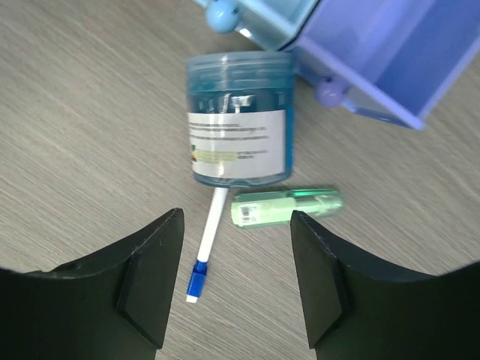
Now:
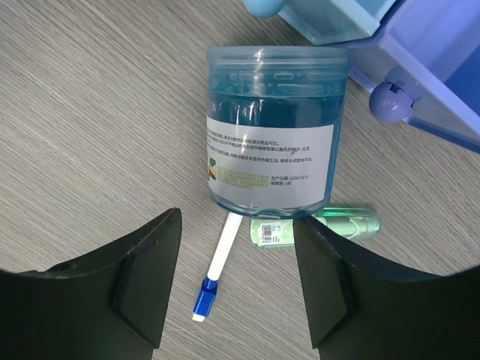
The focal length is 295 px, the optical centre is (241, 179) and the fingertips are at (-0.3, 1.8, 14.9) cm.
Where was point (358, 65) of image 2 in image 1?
[302, 66]
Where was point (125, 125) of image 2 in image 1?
[121, 128]
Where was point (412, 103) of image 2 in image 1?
[344, 90]
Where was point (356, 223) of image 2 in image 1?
[321, 201]
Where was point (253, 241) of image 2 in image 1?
[234, 223]
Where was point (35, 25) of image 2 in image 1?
[48, 51]
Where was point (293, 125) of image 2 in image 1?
[252, 110]
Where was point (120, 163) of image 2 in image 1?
[118, 161]
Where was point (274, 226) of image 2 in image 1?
[251, 207]
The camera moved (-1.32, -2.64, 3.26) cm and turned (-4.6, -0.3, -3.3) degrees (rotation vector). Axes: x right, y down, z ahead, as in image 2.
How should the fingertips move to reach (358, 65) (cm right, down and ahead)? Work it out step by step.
Match in image 1: (302, 66)
Lens distortion: small
Corrected for the turn = (302, 66) rotated by (4.6, 0.3, 3.3) degrees = (313, 42)
Shift in x = 313 - 358 = -45 px
Pixels from centre = 313 - 241 = 72 px
Depth = (focal length · move right - pixels from centre · move ahead) / shift = (295 · (-1.32) - 72 · 3.26) / (-45) = (-389.4 - 234.72) / (-45) = -624.12 / (-45) = 13.9 cm
Right of the camera = (x - centre x) · depth / focal length = (358 - 241) · 13.9 / 295 = 5.5 cm
Down from the camera = (y - centre y) · depth / focal length = (65 - 179) · 13.9 / 295 = -5.4 cm
Offset = (right, down, depth) - fingertips = (5.5, -5.4, 13.9) - (-0.3, 1.8, 14.9) = (5.8, -7.2, -1.0) cm
Would closing now pinch that exact spot? no
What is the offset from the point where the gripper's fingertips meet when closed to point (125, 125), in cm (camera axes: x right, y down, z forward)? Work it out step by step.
Match in image 1: (121, 128)
Lens distortion: small
Corrected for the turn = (121, 128) rotated by (4.6, 0.3, 3.3) degrees = (124, 96)
Shift in y = 96 - 125 = -29 px
Pixels from centre = 96 - 179 = -83 px
Depth = (focal length · move down - pixels from centre · move ahead) / shift = (295 · (-2.64) - (-83) · 3.26) / (-29) = (-778.8 - (-270.58)) / (-29) = -508.22 / (-29) = 17.5 cm
Right of the camera = (x - centre x) · depth / focal length = (125 - 241) · 17.5 / 295 = -6.9 cm
Down from the camera = (y - centre y) · depth / focal length = (125 - 179) · 17.5 / 295 = -3.2 cm
Offset = (right, down, depth) - fingertips = (-6.9, -3.2, 17.5) - (-0.3, 1.8, 14.9) = (-6.6, -5.0, 2.6) cm
Would closing now pinch that exact spot? no
